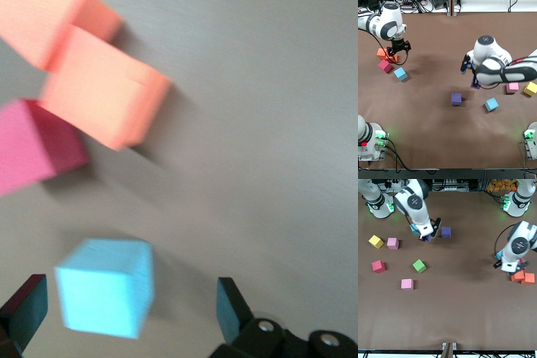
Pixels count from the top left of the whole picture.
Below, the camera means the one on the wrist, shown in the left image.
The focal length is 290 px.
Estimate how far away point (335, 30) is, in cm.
20.0
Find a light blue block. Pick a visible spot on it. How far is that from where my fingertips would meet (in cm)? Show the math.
Where the fingertips would meet: at (132, 291), depth: about 16.4 cm
Light blue block: at (106, 287), depth: about 22.5 cm
Ahead = object depth - fingertip depth = 22.5 - 16.4 = 6.1 cm
Right of the fingertips: about -2.4 cm
Down from the fingertips: about 2.0 cm
Straight-line distance = sqrt(ahead^2 + right^2 + down^2) = sqrt(6.1^2 + (-2.4)^2 + 2.0^2) = 6.9 cm
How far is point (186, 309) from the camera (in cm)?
28.2
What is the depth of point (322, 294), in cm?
24.7
